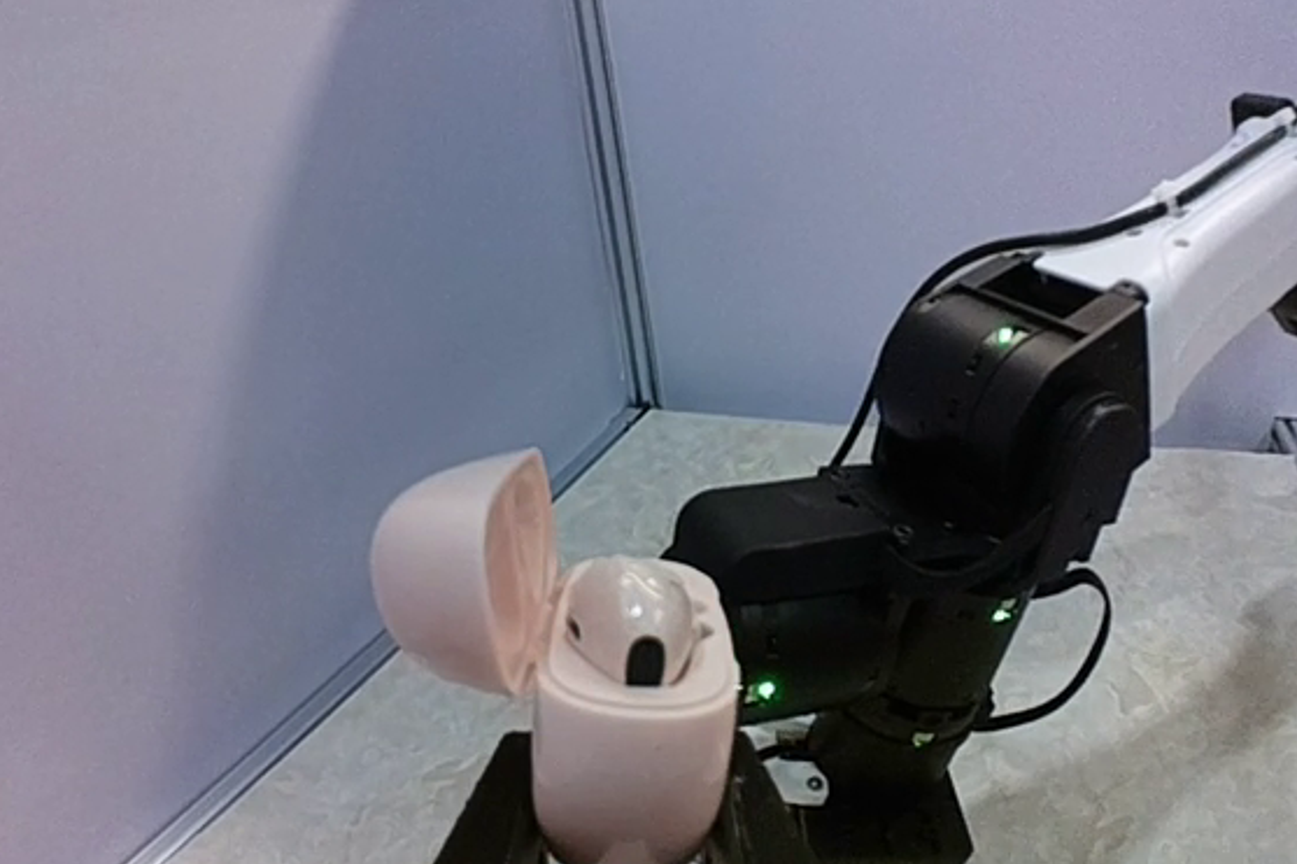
The earbud @ [629, 618] width?
0.5 inches
In the actual world, the earbud @ [629, 618] is how far from the charging case @ [469, 578]?
A. 1.3 inches
B. 0.6 inches
B
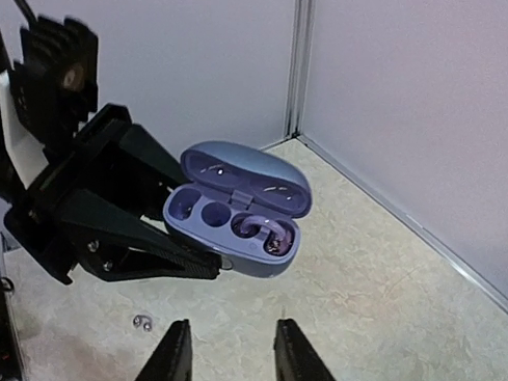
The charging case width?
A. 2.3 inches
B. 3.9 inches
C. 6.6 inches
A
